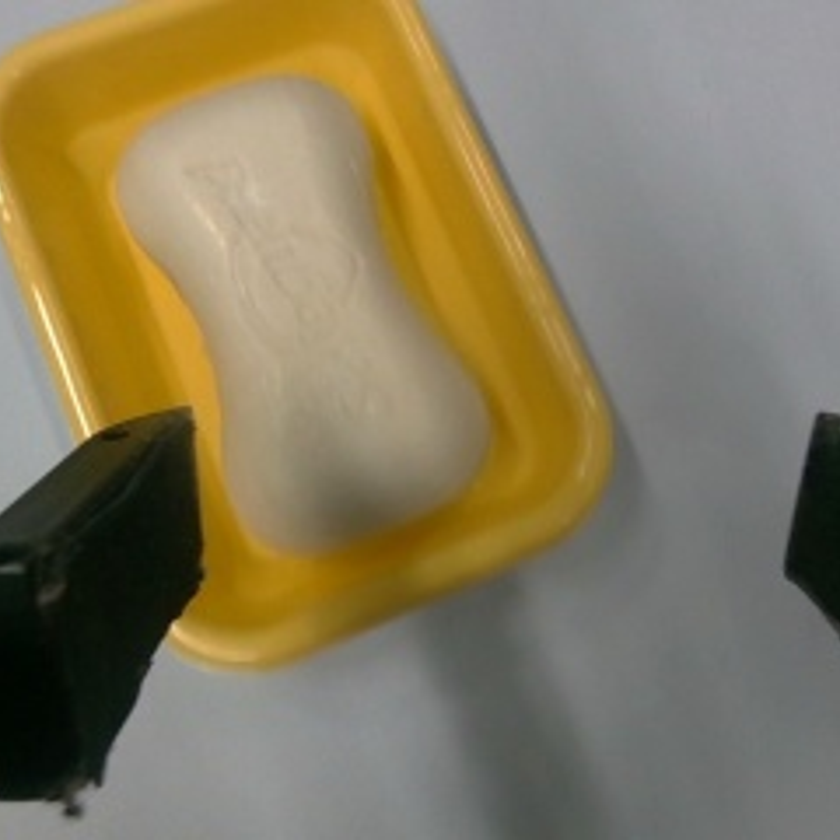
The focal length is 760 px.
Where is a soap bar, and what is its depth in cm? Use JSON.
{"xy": [355, 428], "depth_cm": 13.2}
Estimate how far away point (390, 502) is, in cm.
13.5
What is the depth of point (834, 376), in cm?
18.0
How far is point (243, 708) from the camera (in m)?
0.165
